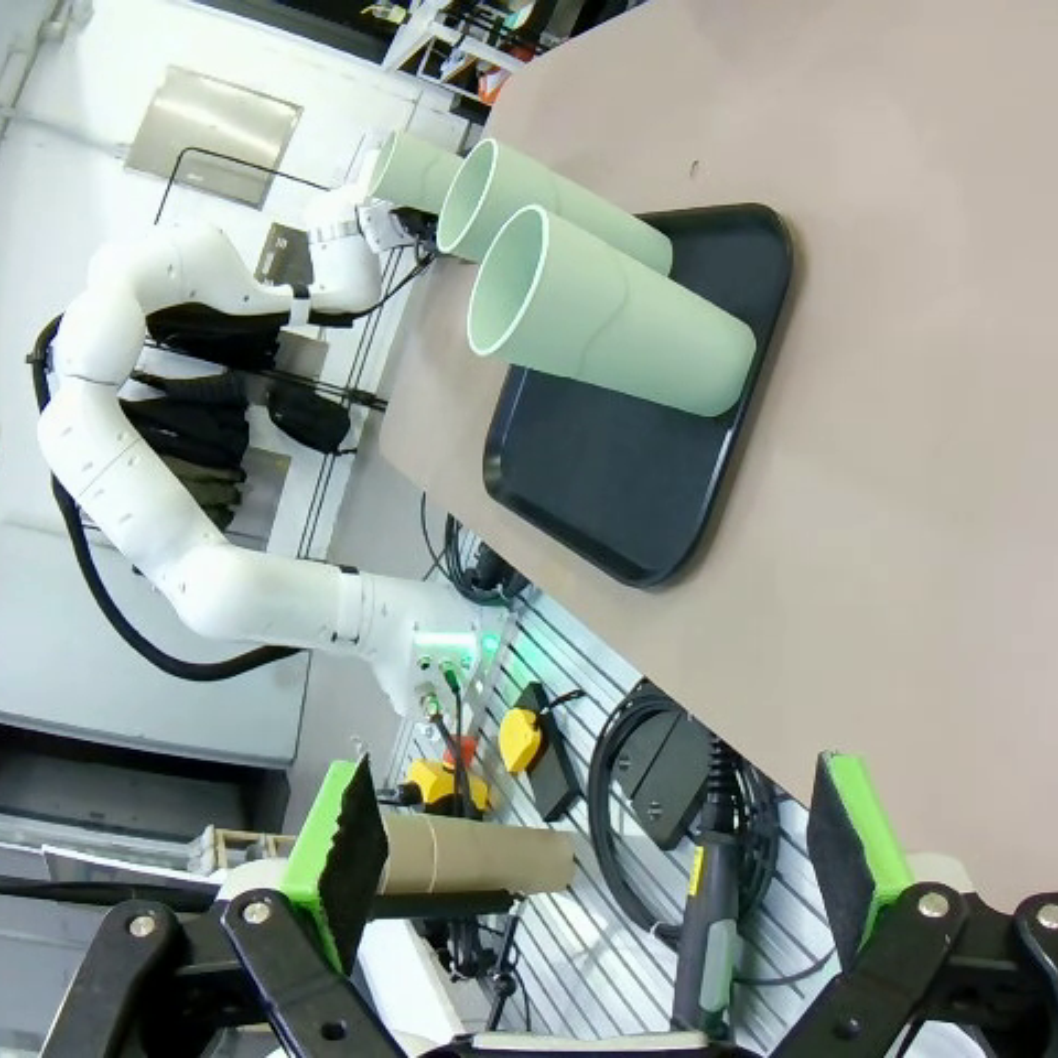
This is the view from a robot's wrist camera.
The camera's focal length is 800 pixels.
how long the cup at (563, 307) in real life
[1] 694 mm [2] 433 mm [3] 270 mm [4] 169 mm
[4] 169 mm
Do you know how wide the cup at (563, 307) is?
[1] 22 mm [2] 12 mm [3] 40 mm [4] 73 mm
[4] 73 mm
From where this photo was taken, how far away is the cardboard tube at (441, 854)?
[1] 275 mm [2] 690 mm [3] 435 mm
[2] 690 mm
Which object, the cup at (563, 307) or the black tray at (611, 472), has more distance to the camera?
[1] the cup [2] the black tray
[2] the black tray
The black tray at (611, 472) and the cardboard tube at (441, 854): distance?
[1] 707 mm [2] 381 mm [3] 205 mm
[2] 381 mm
